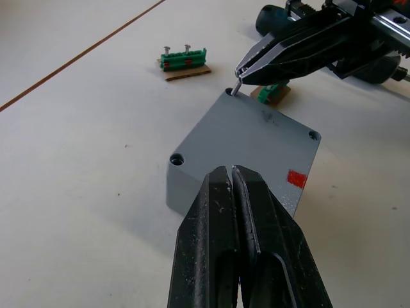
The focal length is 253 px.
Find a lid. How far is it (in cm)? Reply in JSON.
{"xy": [257, 145], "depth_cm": 15.0}
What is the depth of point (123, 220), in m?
0.167
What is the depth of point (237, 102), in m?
0.168
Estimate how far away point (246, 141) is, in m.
0.150
